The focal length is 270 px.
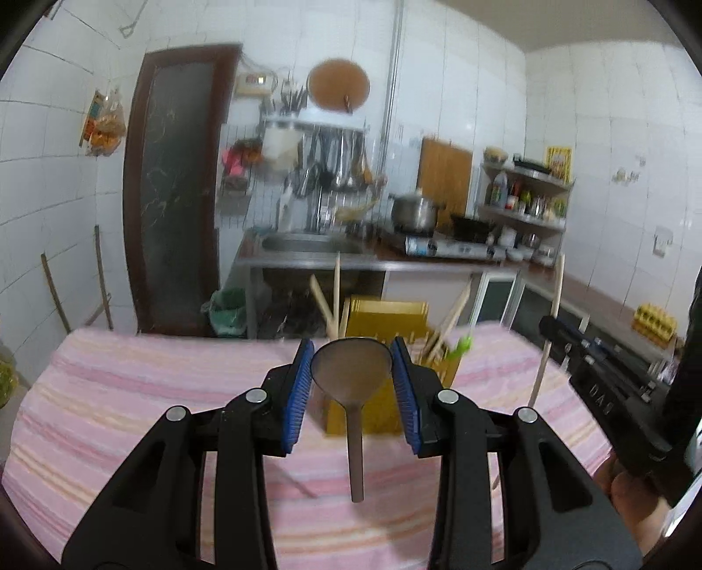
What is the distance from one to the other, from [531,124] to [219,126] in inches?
94.00

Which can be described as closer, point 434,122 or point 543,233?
point 434,122

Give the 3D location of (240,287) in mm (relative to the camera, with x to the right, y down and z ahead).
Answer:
(-666, 48, 1545)

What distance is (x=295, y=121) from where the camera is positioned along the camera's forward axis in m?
1.239

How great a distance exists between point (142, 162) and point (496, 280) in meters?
2.164

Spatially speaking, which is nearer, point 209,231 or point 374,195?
point 209,231

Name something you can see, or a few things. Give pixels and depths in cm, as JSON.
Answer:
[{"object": "desk", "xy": [131, 394], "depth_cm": 27.4}, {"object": "spoon", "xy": [352, 373], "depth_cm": 11.7}, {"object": "yellow utensil holder", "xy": [386, 314], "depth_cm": 34.3}]

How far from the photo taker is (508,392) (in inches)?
15.74

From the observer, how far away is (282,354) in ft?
1.490

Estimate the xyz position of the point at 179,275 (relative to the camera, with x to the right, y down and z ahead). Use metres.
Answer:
(-1.056, -0.023, 1.434)

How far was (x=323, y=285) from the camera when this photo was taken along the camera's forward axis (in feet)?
3.803

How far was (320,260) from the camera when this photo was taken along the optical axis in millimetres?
1035

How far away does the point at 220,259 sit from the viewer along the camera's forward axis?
1461mm

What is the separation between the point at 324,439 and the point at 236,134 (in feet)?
4.851

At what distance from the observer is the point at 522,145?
179.5 cm

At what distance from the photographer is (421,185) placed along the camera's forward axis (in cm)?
163.4

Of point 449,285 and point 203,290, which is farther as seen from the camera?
point 203,290

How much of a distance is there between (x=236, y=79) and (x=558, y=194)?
2281 mm
